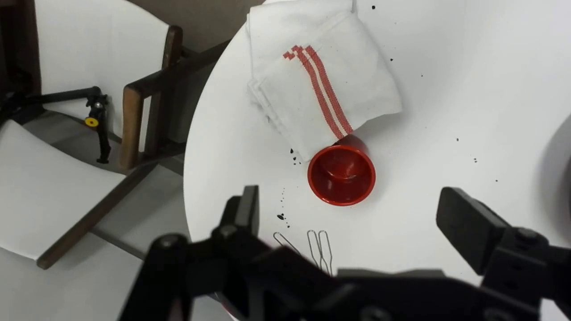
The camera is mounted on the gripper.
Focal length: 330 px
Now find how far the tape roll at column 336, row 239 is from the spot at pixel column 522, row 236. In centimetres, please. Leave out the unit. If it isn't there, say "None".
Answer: None
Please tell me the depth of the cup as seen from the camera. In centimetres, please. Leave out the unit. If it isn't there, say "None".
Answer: 53.4
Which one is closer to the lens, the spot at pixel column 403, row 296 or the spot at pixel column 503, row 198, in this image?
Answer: spot at pixel column 403, row 296
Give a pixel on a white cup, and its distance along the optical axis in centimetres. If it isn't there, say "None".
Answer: None
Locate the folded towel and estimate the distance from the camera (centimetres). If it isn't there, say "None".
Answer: column 320, row 75, 44.9 centimeters
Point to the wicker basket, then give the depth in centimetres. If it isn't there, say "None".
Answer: None
